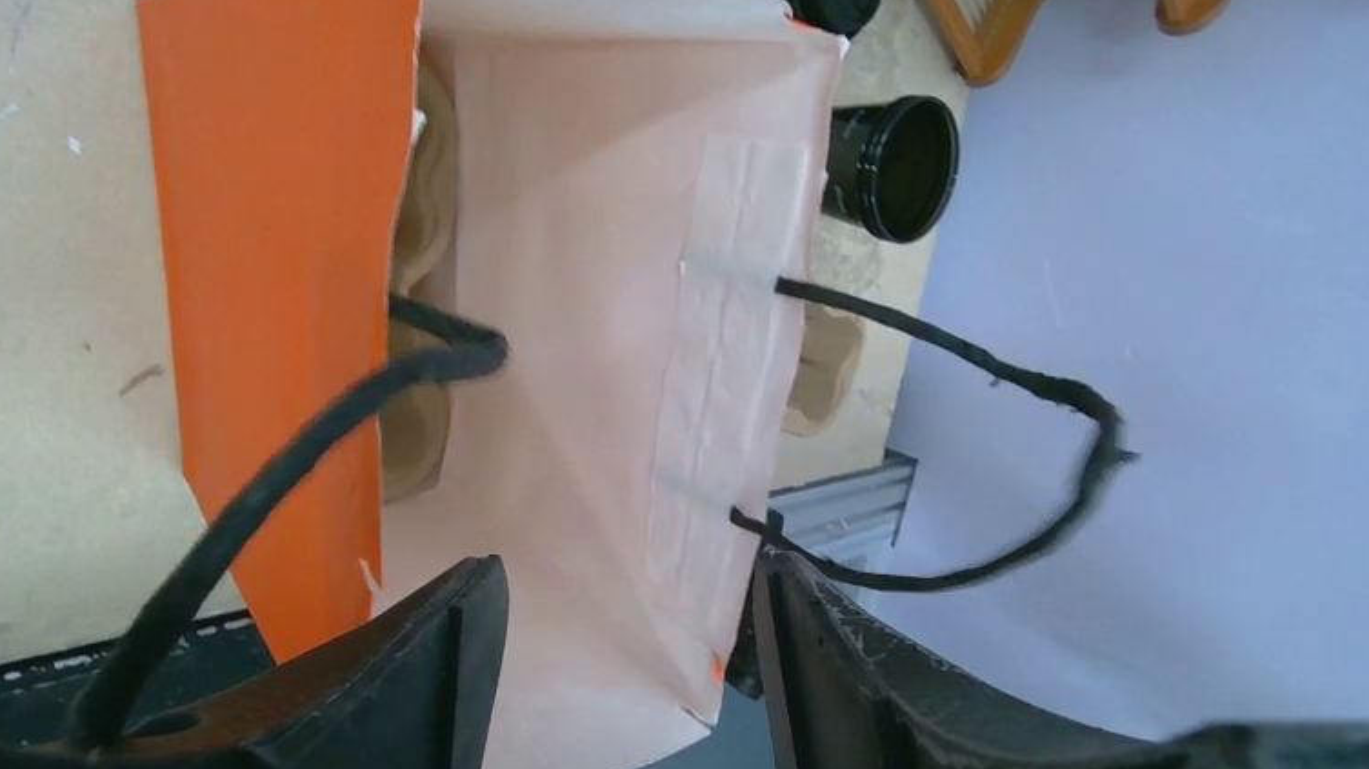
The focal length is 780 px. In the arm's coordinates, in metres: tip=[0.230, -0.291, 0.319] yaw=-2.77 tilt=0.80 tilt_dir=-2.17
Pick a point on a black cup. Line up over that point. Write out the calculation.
Black cup: at (875, 135)
Where the gripper would land: (231, 282)
Gap right in the image: about 0.331 m
Gap up in the image: about 0.059 m
Image right, in the arm's axes = (cos(yaw), sin(yaw)) = (cos(-2.77), sin(-2.77)) = (-0.932, -0.363)
Image up, in the arm's axes = (-sin(yaw), cos(yaw)) = (0.363, -0.932)
Move = gap right * image right + gap up * image up = 0.331 * (-0.932, -0.363) + 0.059 * (0.363, -0.932) = (-0.287, -0.175) m
New position = tip + move = (0.230, -0.291) + (-0.287, -0.175) = (-0.057, -0.466) m
Length of the move = sqrt((-0.287)^2 + (-0.175)^2) = 0.336 m
Lined up to begin with (within 0.02 m)? 0.336 >= 0.02, so no
